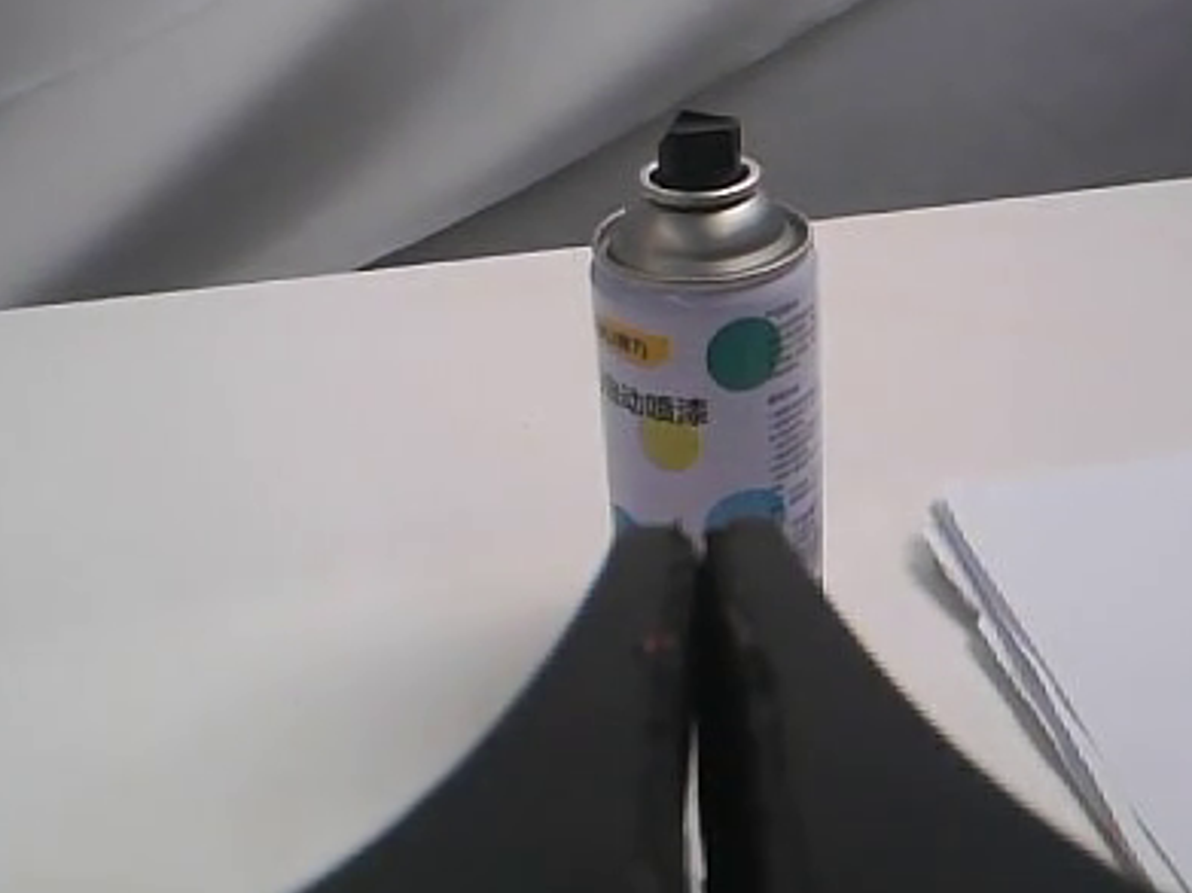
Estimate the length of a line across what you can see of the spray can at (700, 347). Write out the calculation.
Actual size ~ 5.8 cm
Edges: (600, 350), (819, 344)
Apparent size = sqrt((819 - 600)**2 + (350 - 344)**2) = 219 px
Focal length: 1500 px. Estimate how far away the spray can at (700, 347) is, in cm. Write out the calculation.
Depth = focal length * actual size / apparent size = 1500 * 5.8 / 219 = 39.7 cm
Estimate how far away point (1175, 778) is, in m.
0.377
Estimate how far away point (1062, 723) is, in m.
0.397
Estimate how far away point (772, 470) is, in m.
0.400
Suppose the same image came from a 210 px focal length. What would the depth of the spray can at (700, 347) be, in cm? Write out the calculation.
Depth = focal length * actual size / apparent size = 210 * 5.8 / 219 = 5.6 cm
